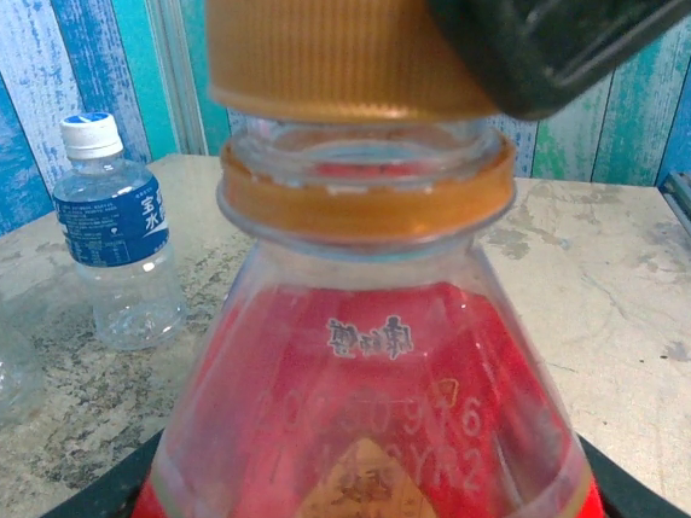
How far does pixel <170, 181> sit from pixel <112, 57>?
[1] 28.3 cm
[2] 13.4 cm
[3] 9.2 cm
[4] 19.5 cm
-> 4
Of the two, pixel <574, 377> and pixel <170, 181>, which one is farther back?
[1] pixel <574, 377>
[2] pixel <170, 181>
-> 2
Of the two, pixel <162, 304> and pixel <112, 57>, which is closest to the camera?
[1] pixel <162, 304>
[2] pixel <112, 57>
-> 1
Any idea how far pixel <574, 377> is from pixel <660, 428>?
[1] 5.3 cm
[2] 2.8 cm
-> 1
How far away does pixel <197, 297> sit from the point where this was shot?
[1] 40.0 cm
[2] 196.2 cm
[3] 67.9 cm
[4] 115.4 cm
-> 1
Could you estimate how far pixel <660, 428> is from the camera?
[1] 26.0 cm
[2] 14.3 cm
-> 1
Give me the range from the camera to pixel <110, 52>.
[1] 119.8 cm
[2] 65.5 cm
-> 2
